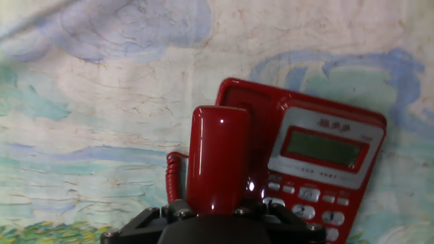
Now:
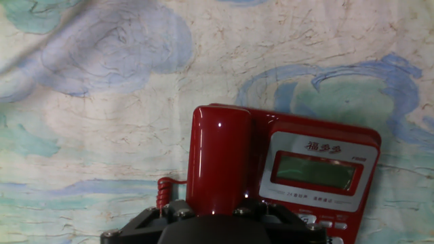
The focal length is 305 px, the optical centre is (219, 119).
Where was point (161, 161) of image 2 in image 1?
[170, 133]
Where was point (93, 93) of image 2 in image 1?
[109, 60]
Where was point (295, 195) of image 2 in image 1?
[302, 169]
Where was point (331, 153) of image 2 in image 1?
[340, 131]
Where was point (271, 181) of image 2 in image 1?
[281, 154]
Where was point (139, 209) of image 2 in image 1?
[145, 179]
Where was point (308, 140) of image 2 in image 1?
[320, 117]
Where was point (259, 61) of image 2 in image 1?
[274, 43]
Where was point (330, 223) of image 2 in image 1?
[333, 198]
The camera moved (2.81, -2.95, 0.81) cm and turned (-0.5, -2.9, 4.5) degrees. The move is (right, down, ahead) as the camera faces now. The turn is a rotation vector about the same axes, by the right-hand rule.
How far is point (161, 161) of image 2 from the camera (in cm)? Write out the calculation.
Match in image 1: (170, 133)
Lens distortion: small
Corrected for the turn = (170, 133) rotated by (0.5, 2.9, -4.5) degrees = (187, 133)
Disparity in y = 133 - 161 = -28 px
Pixels from centre = 133 - 119 = 14 px
Depth = (focal length * move down - pixels from centre * move ahead) / disparity = (305 * (-2.95) - 14 * 0.81) / (-28) = (-899.75 - 11.34) / (-28) = -911.09 / (-28) = 32.5 cm
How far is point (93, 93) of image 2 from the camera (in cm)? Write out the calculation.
Match in image 1: (109, 60)
Lens distortion: small
Corrected for the turn = (109, 60) rotated by (0.5, 2.9, -4.5) degrees = (122, 66)
Disparity in x = 122 - 93 = 29 px
Pixels from centre = 122 - 219 = -97 px
Depth = (focal length * move right - pixels from centre * move ahead) / disparity = (305 * 2.81 - (-97) * 0.81) / 29 = (857.05 - (-78.57)) / 29 = 935.62 / 29 = 32.3 cm
